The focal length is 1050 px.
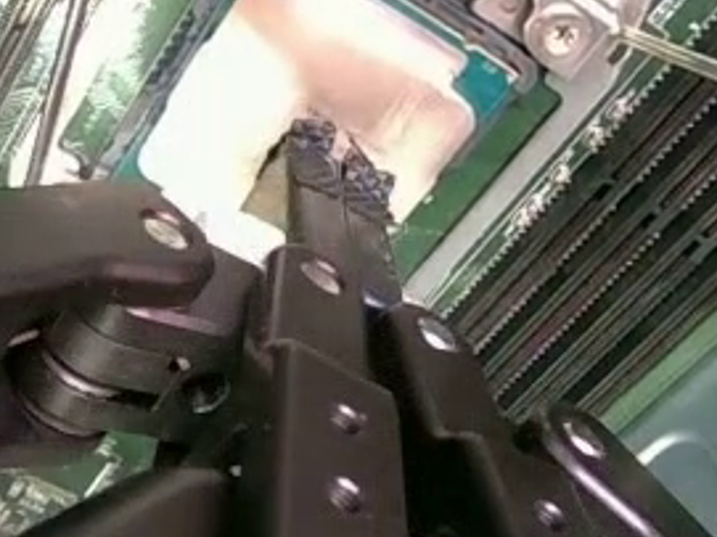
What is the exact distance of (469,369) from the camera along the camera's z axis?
127mm

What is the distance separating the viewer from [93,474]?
21.5cm

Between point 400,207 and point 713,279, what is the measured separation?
59 millimetres

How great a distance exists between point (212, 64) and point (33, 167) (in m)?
0.036

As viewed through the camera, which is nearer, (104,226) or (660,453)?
(104,226)

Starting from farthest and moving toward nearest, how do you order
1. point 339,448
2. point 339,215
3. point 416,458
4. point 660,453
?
point 660,453 → point 339,215 → point 416,458 → point 339,448

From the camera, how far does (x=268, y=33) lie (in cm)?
15.7

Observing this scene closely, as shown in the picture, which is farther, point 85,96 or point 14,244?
point 85,96

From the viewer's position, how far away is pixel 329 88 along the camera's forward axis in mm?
162

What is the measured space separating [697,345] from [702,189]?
3.3 centimetres

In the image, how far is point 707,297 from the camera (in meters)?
0.195

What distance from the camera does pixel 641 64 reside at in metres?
0.172

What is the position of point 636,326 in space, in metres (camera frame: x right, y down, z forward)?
(0.050, 0.011, 0.199)

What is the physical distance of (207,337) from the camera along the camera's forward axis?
0.109 meters

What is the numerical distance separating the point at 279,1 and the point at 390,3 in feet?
0.056

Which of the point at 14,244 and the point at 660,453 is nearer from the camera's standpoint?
the point at 14,244

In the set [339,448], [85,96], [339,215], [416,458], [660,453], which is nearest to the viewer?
[339,448]

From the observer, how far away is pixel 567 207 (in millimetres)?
187

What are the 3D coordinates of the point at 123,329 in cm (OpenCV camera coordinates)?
(-2.4, 0.6, 10.4)

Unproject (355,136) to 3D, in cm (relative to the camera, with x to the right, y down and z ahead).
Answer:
(-0.1, -2.1, 16.7)

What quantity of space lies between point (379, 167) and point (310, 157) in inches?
0.76

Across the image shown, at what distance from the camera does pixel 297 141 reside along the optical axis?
0.157 m

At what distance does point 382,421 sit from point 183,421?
27 millimetres
